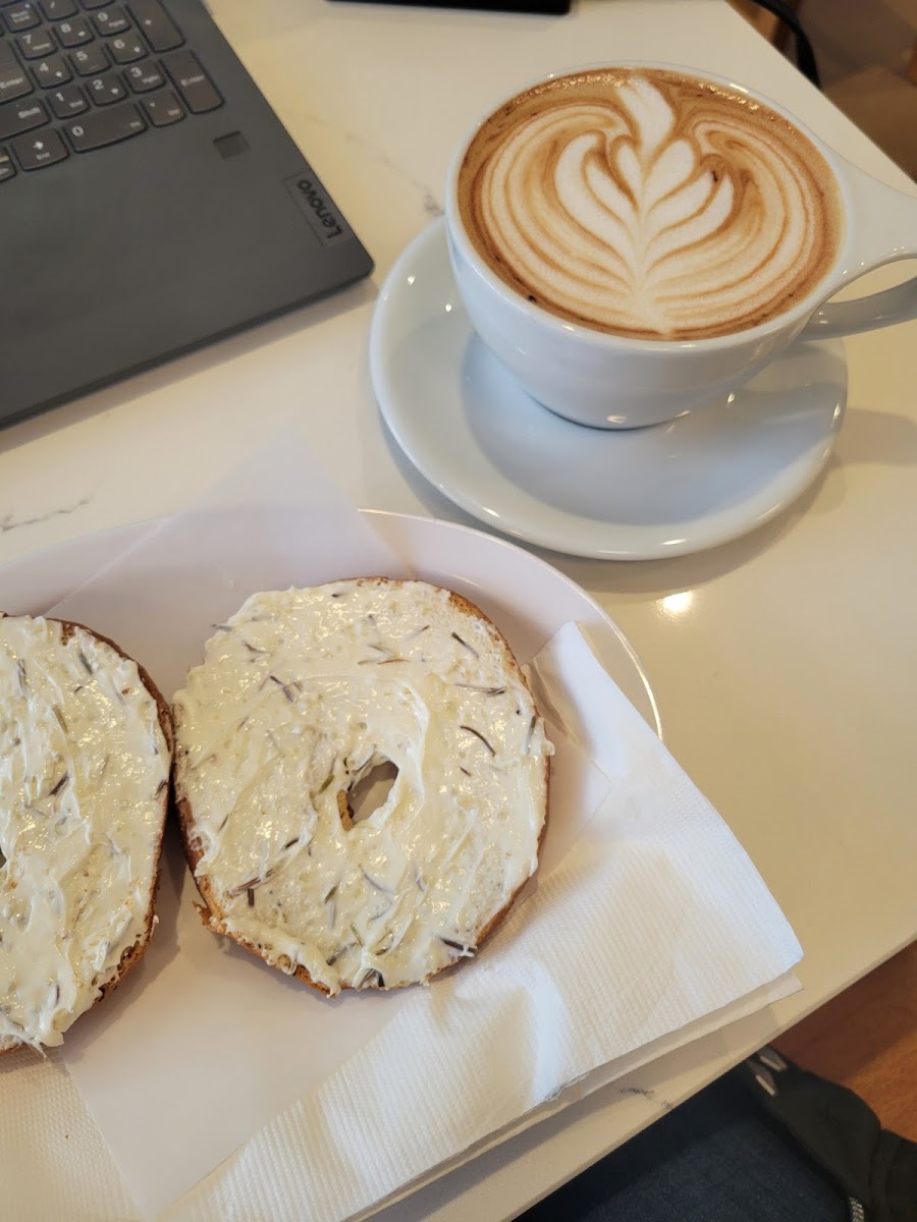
- bigger one? the latte vs the white saucer at pixel (575, 458)
- The white saucer is the bigger object.
- What would you say the width of the bagel at pixel (331, 743) is in centimetres? Round it.
- About 10 cm.
- Does the coffee cup rim at pixel (636, 341) have a width larger than 5 cm? True or false?
- True
